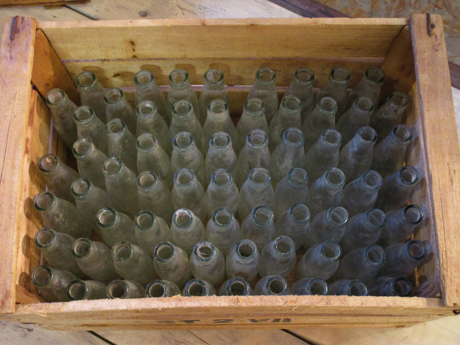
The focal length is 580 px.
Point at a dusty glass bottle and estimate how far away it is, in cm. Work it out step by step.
Position in the image: (62, 115)
Edges: (54, 89), (71, 149)
Size in pixels = √((71 − 54)² + (149 − 89)²) = 62 px
True size ≈ 8.5 cm
Distance from the camera = focal length × true size / size in pixels = 580 × 8.5 / 62 = 79.5 cm
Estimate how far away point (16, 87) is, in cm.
71.7
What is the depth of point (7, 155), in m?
0.69
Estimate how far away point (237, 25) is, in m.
0.76
